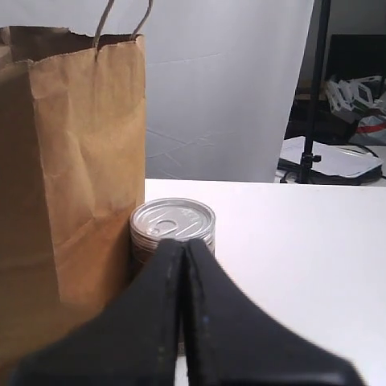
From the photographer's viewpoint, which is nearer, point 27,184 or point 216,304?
point 216,304

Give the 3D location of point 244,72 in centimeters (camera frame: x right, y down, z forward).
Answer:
(12.8, -29.9, 97.5)

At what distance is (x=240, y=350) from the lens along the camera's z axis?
0.200ft

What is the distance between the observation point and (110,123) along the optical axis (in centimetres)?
30.5

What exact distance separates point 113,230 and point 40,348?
102mm

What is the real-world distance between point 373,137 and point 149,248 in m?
2.80

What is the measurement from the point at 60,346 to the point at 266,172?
943 mm

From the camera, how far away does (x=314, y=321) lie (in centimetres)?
41.1

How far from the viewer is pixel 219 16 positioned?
92.1cm

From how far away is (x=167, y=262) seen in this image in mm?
98

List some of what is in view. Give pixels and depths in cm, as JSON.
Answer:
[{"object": "silver-lidded can", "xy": [172, 218], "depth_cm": 35.0}, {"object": "bag", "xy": [26, 201], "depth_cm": 24.2}]

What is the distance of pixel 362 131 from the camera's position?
2.86m

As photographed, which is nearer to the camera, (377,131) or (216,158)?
(216,158)

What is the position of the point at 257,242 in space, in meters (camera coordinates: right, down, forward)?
(0.085, 0.066, 0.536)

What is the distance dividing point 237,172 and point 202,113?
0.20 meters

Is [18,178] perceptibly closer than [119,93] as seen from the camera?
Yes

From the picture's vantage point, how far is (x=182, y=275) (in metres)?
0.10

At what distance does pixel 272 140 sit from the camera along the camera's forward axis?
0.96 meters
